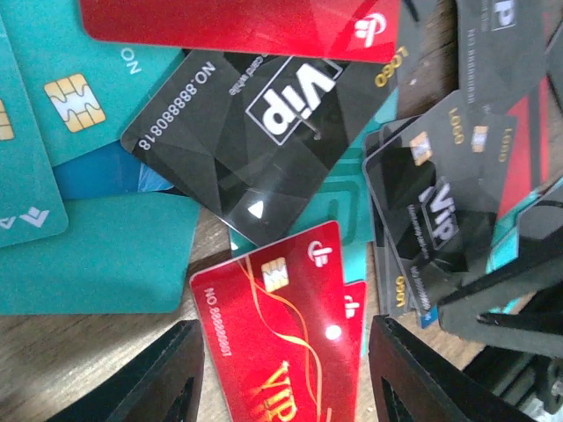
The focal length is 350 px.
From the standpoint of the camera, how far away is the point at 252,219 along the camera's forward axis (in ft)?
0.345

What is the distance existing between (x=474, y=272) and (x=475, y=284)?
4.3 centimetres

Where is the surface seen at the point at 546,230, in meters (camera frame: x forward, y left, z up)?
(0.203, -0.156, -0.010)

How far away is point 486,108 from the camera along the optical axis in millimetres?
144

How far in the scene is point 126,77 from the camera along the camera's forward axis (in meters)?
0.080

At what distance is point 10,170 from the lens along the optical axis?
0.242ft

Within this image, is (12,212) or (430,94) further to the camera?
(430,94)

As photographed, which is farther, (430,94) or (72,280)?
(430,94)

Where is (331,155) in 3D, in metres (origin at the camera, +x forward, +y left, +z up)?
(0.111, -0.015, 0.019)

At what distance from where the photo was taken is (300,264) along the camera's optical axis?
0.118 metres

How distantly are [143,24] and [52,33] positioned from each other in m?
0.018

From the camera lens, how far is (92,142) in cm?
8.0

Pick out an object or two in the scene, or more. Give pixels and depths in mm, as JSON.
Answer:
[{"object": "red VIP card", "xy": [281, 333], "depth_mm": 123}]

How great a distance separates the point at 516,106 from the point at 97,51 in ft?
0.554

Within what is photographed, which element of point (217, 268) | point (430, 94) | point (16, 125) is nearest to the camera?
point (16, 125)

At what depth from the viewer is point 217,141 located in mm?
93

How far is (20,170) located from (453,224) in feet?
0.506

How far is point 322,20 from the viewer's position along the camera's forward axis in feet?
0.310
